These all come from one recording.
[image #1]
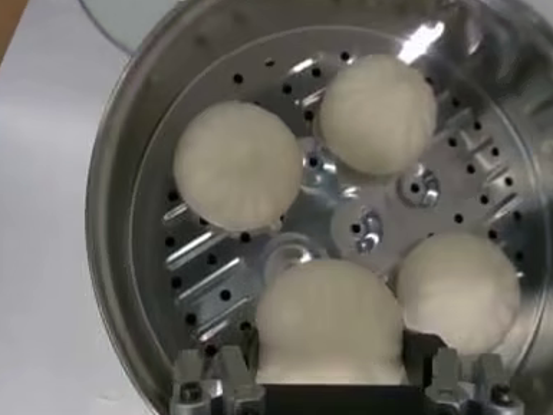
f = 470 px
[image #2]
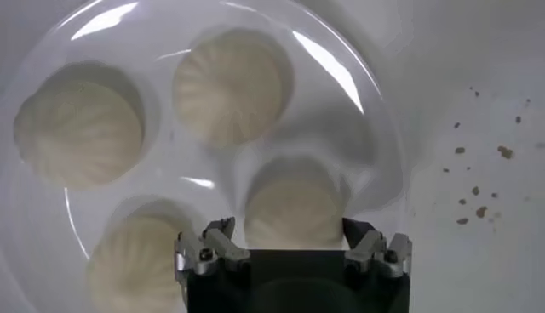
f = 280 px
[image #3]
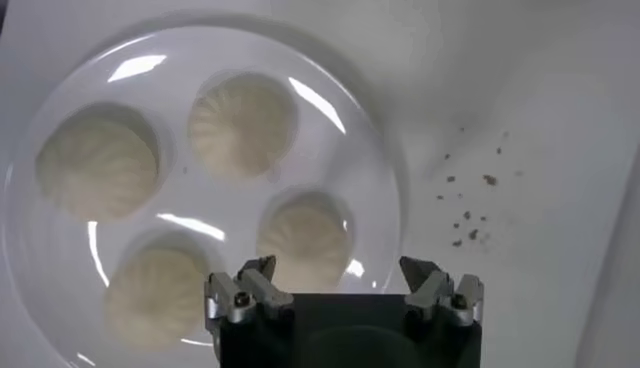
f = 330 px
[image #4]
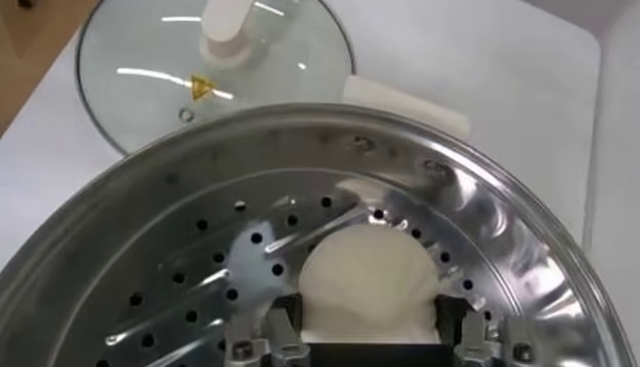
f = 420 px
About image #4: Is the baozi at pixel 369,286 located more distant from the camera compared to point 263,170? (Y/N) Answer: N.
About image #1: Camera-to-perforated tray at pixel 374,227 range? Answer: Estimated at 30.5 centimetres.
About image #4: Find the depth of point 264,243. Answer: 25.7 centimetres from the camera.
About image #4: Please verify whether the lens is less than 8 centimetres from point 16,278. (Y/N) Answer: N.
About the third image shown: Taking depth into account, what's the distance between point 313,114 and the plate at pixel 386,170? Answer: Close to 8.0 centimetres.
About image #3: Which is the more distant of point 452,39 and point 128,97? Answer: Point 452,39 is more distant.
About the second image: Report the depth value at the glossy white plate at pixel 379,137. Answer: Around 21.9 centimetres.
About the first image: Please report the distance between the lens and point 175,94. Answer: Roughly 29.7 centimetres from the viewpoint.
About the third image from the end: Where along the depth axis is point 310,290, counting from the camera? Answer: Roughly 13.0 centimetres from the viewpoint.
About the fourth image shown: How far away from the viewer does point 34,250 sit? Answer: The camera is 17.2 centimetres from point 34,250.
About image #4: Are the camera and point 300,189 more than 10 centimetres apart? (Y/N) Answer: Y.
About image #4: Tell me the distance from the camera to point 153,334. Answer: Maybe 23.3 centimetres.
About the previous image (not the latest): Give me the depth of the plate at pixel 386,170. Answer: It's 28.6 centimetres away.
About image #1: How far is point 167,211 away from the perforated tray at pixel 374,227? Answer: Straight line: 13.2 centimetres.
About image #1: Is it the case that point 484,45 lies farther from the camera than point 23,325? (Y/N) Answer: N.
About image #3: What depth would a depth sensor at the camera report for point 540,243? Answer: Estimated at 33.8 centimetres.
